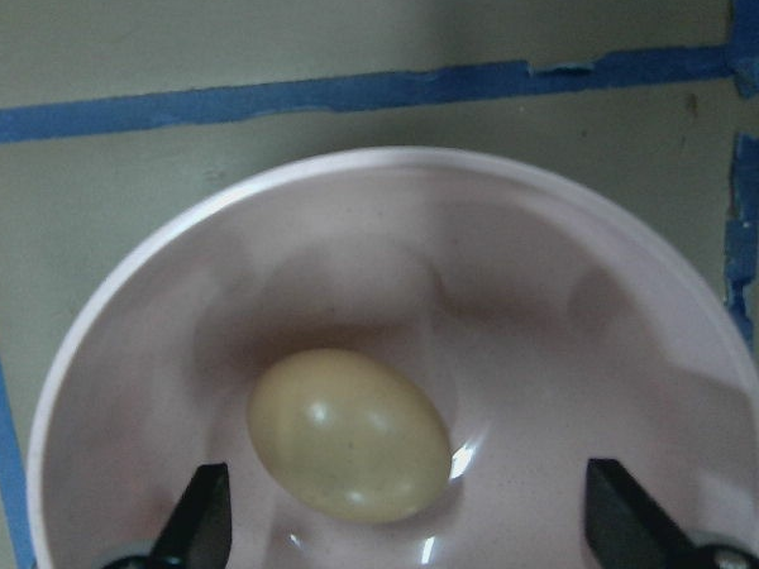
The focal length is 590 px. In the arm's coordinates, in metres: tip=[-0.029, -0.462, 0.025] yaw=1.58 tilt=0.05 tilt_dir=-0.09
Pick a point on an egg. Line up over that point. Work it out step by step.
Egg: pixel (344, 430)
Spot straight below the gripper: (403, 478)
Error right in the picture ~ -0.015 m
Error up in the picture ~ 0.017 m
Picture right, in the arm's axes = (cos(yaw), sin(yaw)) = (cos(1.58), sin(1.58)) = (-0.009, 1.000)
Picture up, in the arm's axes = (-sin(yaw), cos(yaw)) = (-1.000, -0.009)
Move = error right * picture right + error up * picture up = -0.015 * (-0.009, 1.000) + 0.017 * (-1.000, -0.009) = (-0.017, -0.015) m
New position = tip + move = (-0.029, -0.462) + (-0.017, -0.015) = (-0.046, -0.477) m
Length of the move = sqrt((-0.017)**2 + (-0.015)**2) = 0.023 m
Lined up before moving (within 0.02 m)? 0.023 >= 0.02, so no
